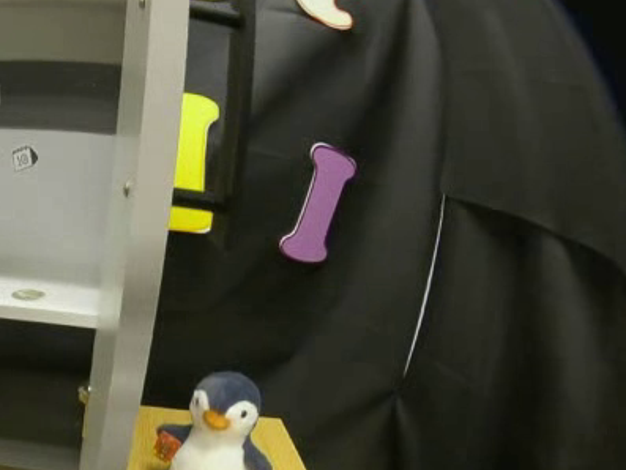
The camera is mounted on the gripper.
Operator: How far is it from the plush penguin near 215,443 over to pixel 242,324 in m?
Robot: Best guess: 0.492 m.
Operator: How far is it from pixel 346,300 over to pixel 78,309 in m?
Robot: Best guess: 0.788 m.
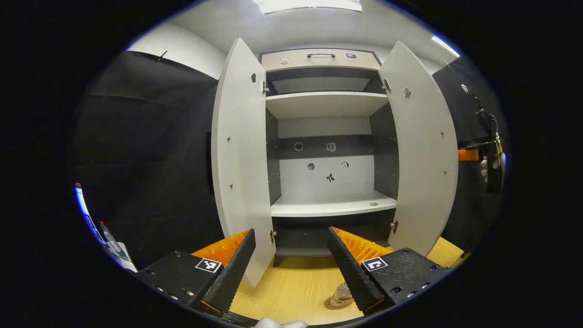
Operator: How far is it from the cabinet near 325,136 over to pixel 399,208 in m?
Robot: Best guess: 0.492 m.
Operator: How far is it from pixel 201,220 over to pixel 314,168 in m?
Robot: Best guess: 0.867 m.
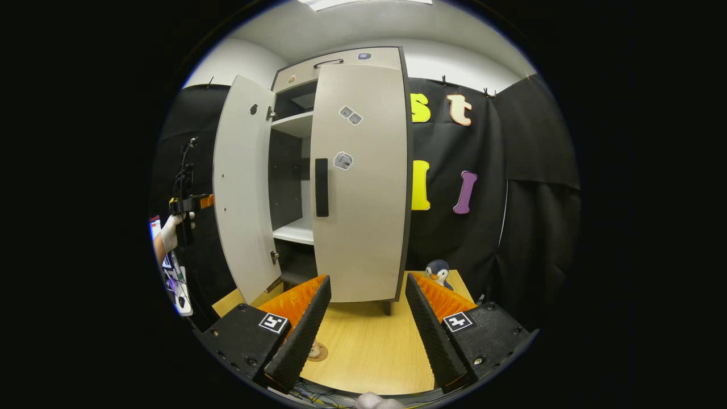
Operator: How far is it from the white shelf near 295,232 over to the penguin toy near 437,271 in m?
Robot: Best guess: 0.541 m.
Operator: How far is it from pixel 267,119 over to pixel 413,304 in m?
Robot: Best guess: 0.694 m.
